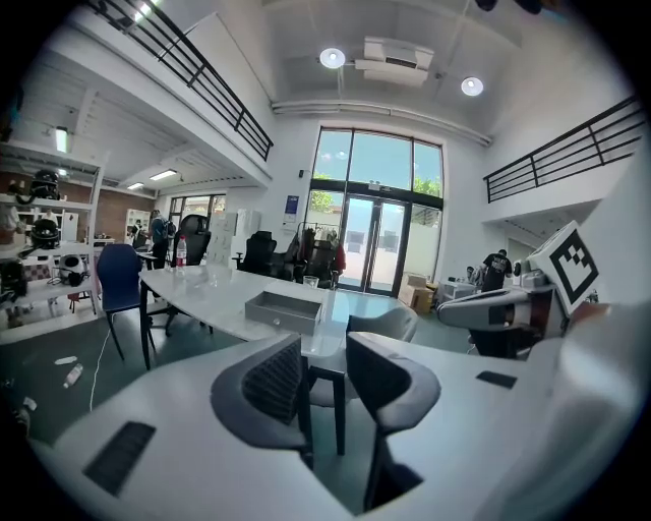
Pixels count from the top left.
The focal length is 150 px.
the spot at (x=259, y=243) depth value: 2.7 metres
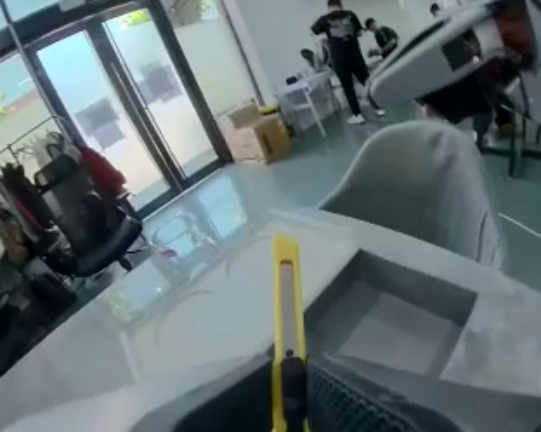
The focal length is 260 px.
the box near (x=411, y=318) depth value: 0.2 metres
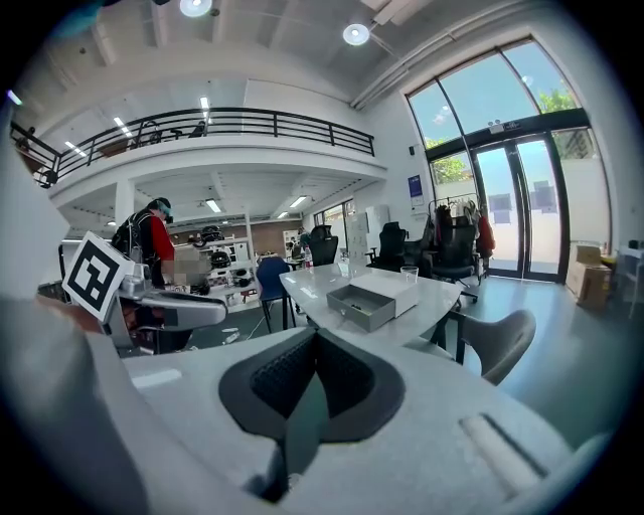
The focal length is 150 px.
the box near (x=367, y=301) depth value: 0.6 metres
